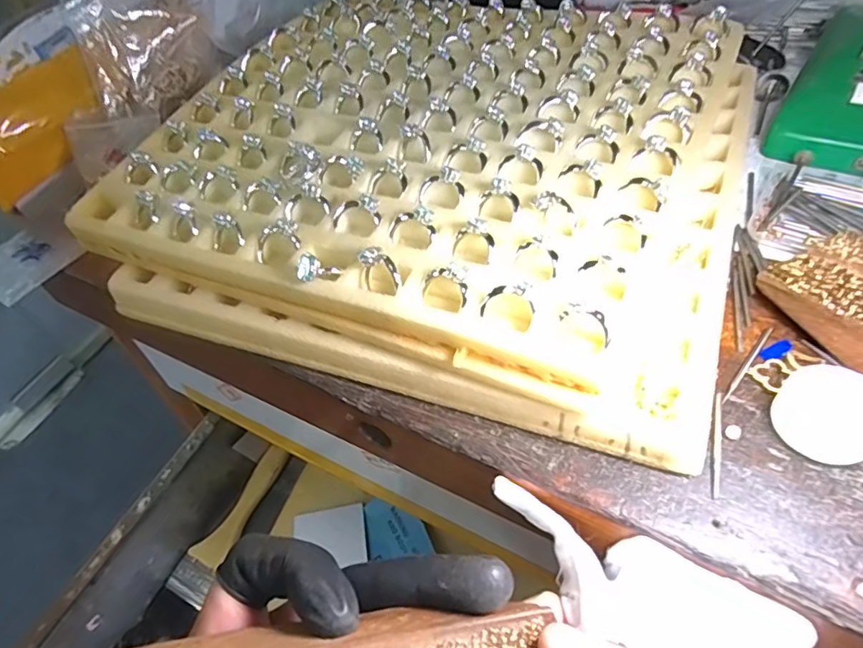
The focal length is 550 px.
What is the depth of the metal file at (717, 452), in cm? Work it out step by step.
Edge pixels: (719, 391), (714, 499)
True size ≈ 3.7 cm
Size in the image = √((719 − 714)² + (499 − 391)²) = 108 px
Distance from the camera = focal length × true size ÷ size in the image = 550 × 3.7 ÷ 108 = 18.8 cm
